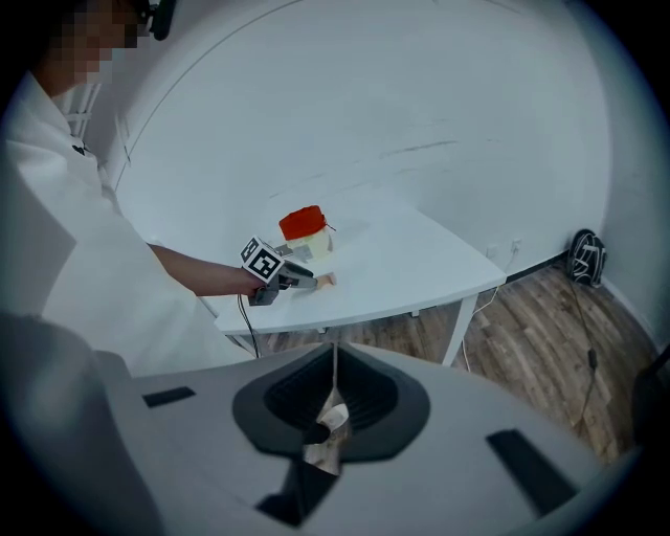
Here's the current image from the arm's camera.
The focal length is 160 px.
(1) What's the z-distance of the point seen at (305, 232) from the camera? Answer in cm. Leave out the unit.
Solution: 56.5
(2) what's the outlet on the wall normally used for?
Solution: it's normally used for plugging in electrical devices to give them power.
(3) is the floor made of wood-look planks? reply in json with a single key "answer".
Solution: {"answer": "yes"}
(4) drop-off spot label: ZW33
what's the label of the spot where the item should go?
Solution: the item should go to the spot labelled ZW33.
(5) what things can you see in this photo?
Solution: there's a person in a white shirt, a gripper with a black and white marker cube, a white table with a red-topped item on it, a black and white bag, some cables and a wall outlet.
